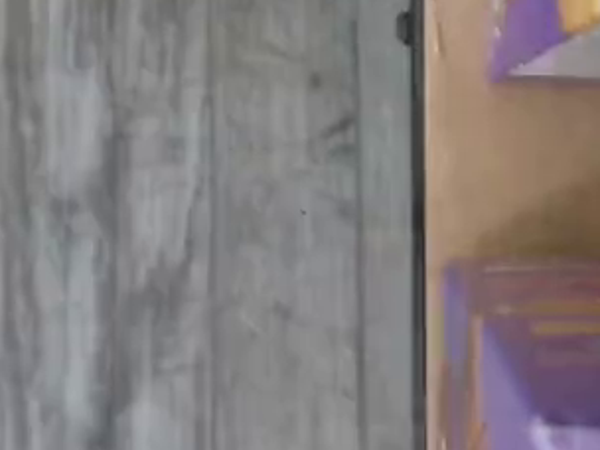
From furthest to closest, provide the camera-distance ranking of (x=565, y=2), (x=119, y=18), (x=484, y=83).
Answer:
1. (x=119, y=18)
2. (x=484, y=83)
3. (x=565, y=2)

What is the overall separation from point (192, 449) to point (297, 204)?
0.276 feet

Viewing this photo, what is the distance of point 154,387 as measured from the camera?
38.8 centimetres

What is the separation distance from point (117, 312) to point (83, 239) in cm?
2.5

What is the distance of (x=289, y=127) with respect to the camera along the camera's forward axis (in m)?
0.385

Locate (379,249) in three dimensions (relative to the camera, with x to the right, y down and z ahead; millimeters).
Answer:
(26, 8, 387)

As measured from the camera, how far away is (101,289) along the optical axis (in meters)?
0.386

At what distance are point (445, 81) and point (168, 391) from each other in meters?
0.141

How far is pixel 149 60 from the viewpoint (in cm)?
38.3

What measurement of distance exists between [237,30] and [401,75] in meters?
0.055

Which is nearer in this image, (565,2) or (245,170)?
(565,2)

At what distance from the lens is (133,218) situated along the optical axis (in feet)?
1.264

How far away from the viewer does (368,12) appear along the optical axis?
1.257 feet

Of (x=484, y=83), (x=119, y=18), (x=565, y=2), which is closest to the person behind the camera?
(x=565, y=2)

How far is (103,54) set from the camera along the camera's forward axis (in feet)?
1.257

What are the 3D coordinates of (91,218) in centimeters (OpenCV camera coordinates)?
(-6.5, -0.2, 38.5)

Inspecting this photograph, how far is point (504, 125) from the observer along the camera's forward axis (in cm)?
31.6

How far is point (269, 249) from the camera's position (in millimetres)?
386

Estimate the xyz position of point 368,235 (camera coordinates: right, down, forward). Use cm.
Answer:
(2.2, 0.4, 38.6)

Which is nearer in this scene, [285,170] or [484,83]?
[484,83]

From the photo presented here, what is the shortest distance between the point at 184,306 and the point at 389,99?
0.307ft

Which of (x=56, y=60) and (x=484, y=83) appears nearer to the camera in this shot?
(x=484, y=83)

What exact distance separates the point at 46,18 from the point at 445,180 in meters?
0.145
